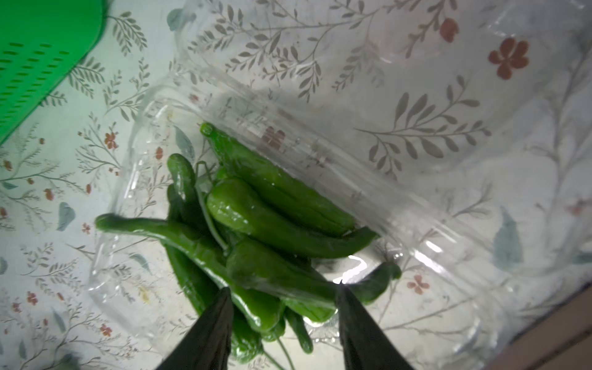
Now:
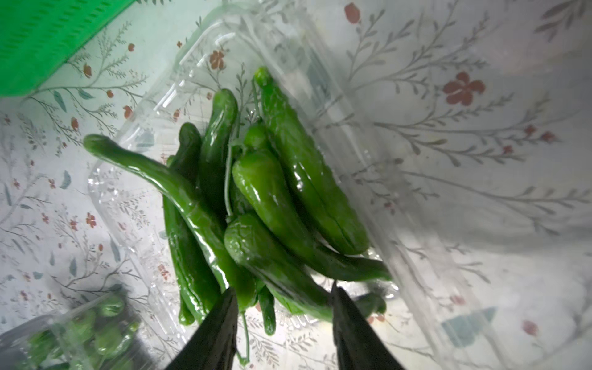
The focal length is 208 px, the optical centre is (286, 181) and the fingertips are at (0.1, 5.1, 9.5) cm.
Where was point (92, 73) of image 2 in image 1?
[12, 166]
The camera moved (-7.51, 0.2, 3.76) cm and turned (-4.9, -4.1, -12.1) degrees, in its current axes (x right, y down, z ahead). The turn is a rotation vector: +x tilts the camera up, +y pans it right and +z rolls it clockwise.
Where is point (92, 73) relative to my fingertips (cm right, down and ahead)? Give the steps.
Match in image 1: (12, 166)
Lens distortion: small
Without the rotation = (12, 166) rotated by (4.9, 4.1, 12.1) degrees = (54, 98)
Shift in x = 54 − 92 = -38 px
Pixels from centre = 54 − 286 = -232 px
Depth = (focal length × move right − pixels from centre × move ahead) / shift = (208 × (-7.51) − (-232) × 3.76) / (-38) = (-1562.08 − (-872.32)) / (-38) = -689.76 / (-38) = 18.2 cm
Right of the camera ≈ -17.0 cm
Down from the camera ≈ -8.8 cm
From the fingertips = (right, down, depth) − fingertips = (-17.0, -8.8, 18.2) − (0.1, 5.1, 9.5) = (-17.1, -13.9, 8.7) cm
Is that point where the fingertips would close? no
